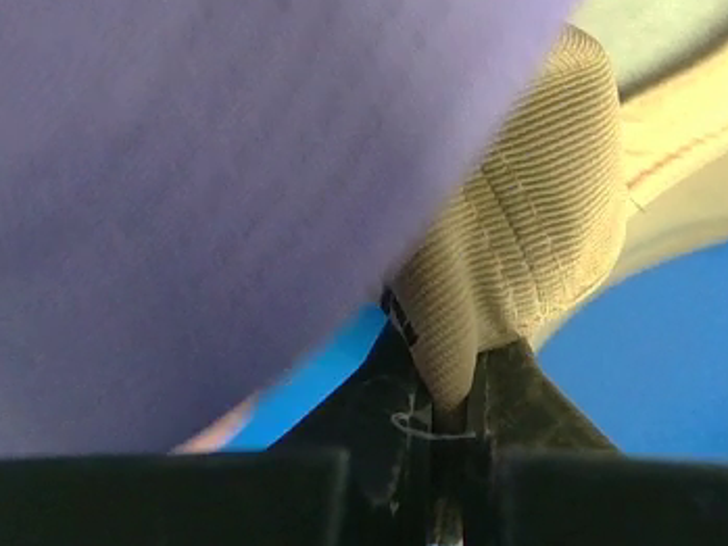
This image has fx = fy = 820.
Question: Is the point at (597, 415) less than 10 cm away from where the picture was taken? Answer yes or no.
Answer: No.

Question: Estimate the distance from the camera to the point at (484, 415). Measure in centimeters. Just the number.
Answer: 9.1

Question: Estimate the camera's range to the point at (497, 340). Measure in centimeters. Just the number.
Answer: 11.3

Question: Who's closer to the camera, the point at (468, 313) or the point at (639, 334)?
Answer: point at (468, 313)

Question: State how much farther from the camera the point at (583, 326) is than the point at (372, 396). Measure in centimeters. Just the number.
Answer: 17.5

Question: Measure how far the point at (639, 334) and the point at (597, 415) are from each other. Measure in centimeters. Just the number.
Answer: 3.0

